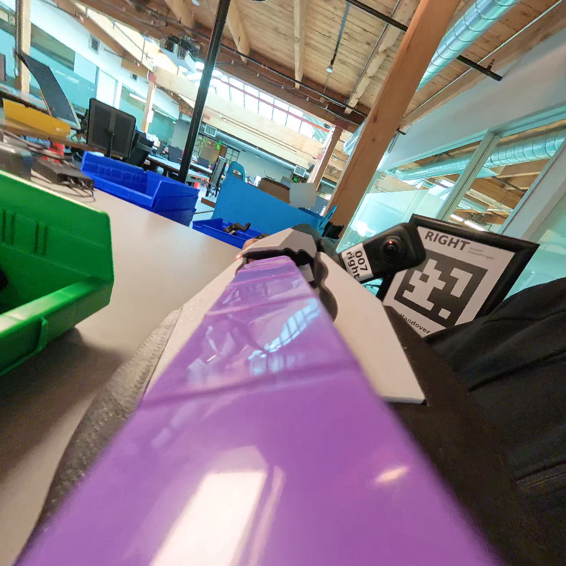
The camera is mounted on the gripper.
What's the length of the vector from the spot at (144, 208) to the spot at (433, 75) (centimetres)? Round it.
Approx. 318 cm.
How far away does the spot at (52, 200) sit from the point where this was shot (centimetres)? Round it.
Approx. 18 cm.
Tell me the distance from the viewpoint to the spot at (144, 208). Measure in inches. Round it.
Approx. 26 in.
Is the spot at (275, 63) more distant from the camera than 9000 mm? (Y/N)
N.
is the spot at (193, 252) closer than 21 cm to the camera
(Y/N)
N.
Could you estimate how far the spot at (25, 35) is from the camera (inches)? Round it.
Approx. 167 in.
